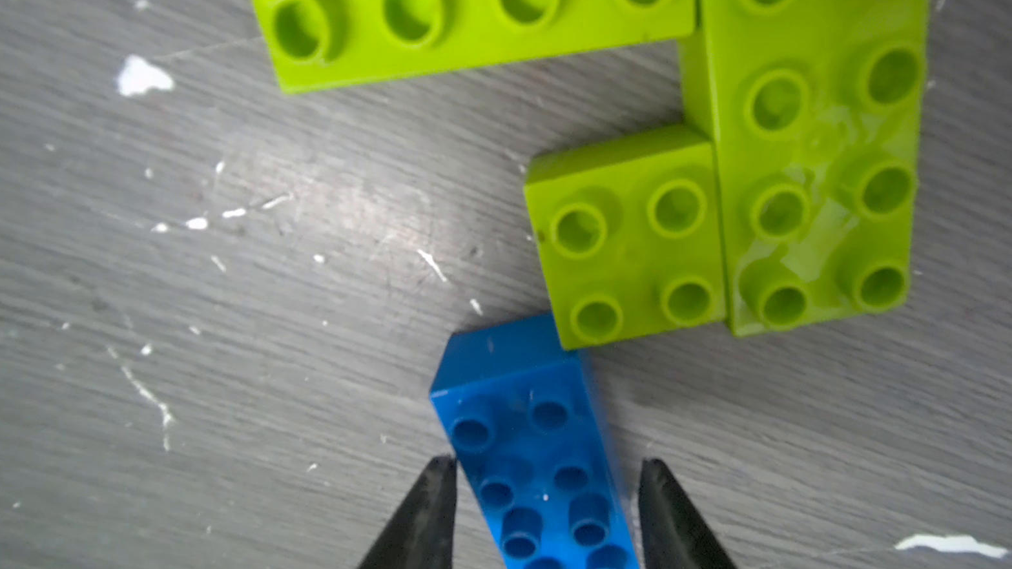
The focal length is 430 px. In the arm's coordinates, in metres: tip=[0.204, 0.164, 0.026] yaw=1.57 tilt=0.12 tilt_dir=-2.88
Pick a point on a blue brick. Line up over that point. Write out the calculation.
Blue brick: at (516, 402)
Where the gripper would land: (590, 482)
Offset right in the picture: about -0.016 m
Offset up in the picture: about 0.021 m
Picture right, in the arm's axes = (cos(yaw), sin(yaw)) = (cos(1.57), sin(1.57)) = (0.001, 1.000)
Picture up, in the arm's axes = (-sin(yaw), cos(yaw)) = (-1.000, 0.001)
Move = offset right * picture right + offset up * picture up = -0.016 * (0.001, 1.000) + 0.021 * (-1.000, 0.001) = (-0.021, -0.016) m
Target = tip + move = (0.204, 0.164) + (-0.021, -0.016) = (0.183, 0.148) m
Distance to move = sqrt((-0.021)^2 + (-0.016)^2) = 0.026 m
Lined up already (within 0.02 m)? 0.026 >= 0.02, so no
